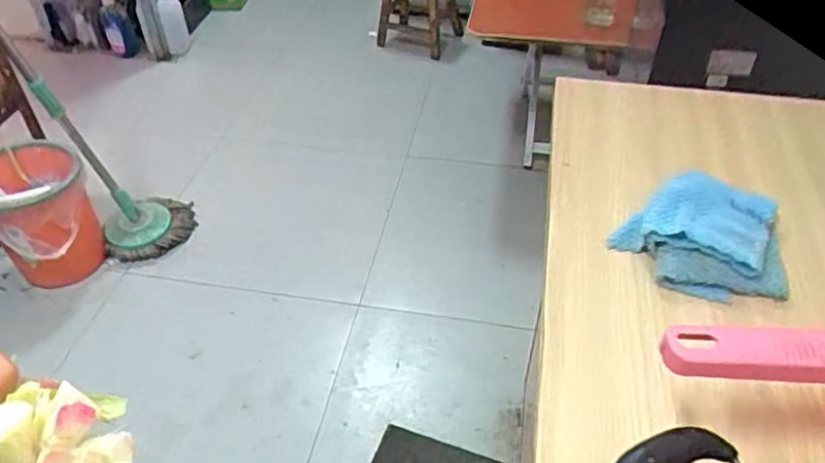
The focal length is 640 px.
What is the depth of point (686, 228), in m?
0.549
